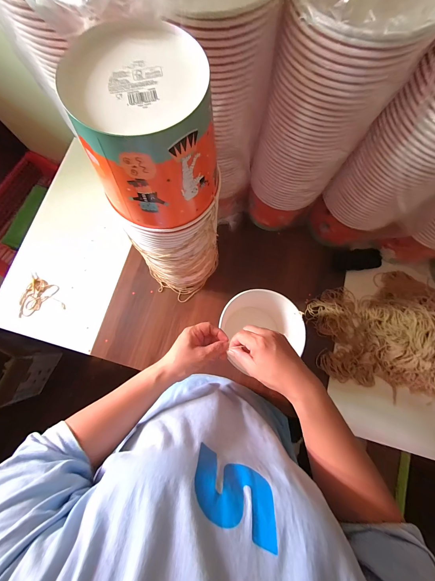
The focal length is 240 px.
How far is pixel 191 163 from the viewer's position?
23.4 centimetres

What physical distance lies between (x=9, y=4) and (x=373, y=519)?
2.254ft

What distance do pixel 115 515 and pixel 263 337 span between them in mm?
238

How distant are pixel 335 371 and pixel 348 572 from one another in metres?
0.41

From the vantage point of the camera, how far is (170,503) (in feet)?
0.63

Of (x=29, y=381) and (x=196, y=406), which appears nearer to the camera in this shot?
(x=196, y=406)

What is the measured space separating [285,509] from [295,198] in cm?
46.1

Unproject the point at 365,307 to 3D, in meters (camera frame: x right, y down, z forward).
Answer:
(0.361, 0.042, 0.593)

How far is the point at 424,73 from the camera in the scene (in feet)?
0.86

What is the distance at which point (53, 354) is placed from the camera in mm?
1127

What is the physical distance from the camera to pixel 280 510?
0.21 metres

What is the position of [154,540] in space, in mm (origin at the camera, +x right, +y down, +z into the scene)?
(-46, 179, 170)

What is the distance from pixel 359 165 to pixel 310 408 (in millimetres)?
386

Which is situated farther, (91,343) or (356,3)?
(91,343)

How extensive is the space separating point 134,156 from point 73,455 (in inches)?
13.88

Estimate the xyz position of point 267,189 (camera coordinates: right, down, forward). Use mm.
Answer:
(100, -204, 476)

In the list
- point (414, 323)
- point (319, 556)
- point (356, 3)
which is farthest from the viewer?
point (414, 323)

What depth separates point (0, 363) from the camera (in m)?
1.03

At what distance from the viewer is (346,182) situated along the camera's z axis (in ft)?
1.43

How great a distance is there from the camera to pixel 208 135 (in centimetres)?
23.1

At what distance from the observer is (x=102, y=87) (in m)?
0.21

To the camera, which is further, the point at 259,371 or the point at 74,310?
the point at 74,310

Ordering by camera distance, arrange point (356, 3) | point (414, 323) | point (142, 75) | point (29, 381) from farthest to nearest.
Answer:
point (29, 381) → point (414, 323) → point (356, 3) → point (142, 75)
